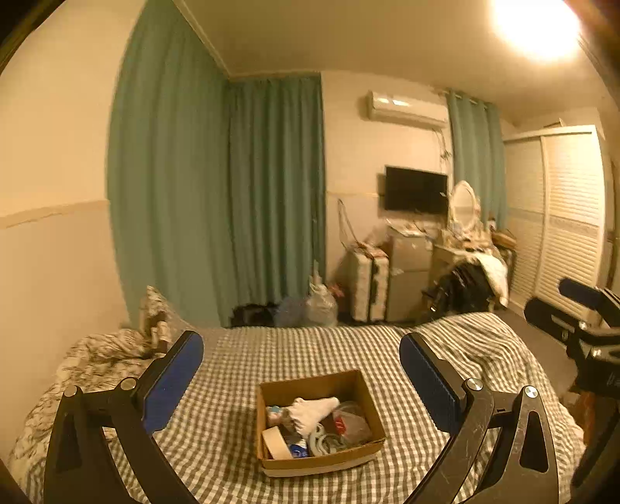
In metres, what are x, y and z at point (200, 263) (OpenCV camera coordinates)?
(-0.684, -0.011, 1.536)

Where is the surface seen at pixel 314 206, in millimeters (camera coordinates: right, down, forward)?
(138, -567, 2267)

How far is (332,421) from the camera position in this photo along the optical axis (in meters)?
0.427

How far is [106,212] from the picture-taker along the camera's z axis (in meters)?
0.610

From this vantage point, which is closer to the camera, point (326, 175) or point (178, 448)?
point (178, 448)

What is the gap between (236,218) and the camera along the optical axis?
2.240 meters

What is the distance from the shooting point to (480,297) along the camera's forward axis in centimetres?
114.3

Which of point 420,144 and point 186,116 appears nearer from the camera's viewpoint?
point 186,116

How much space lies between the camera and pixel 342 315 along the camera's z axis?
2.157 meters

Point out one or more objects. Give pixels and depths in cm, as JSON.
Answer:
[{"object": "white sock", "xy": [312, 411], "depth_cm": 41.2}, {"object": "open cardboard box", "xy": [366, 392], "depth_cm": 41.6}, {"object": "grey checked cover", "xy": [310, 349], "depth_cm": 69.6}]

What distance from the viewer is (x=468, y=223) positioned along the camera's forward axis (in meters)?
2.093

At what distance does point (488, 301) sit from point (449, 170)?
1.633m

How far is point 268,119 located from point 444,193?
1.929 meters

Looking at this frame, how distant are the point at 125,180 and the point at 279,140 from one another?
1691 millimetres

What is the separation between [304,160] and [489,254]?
5.866ft

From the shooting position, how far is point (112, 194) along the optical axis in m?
0.650

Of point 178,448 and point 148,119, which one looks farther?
point 148,119

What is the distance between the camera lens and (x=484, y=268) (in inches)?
44.58
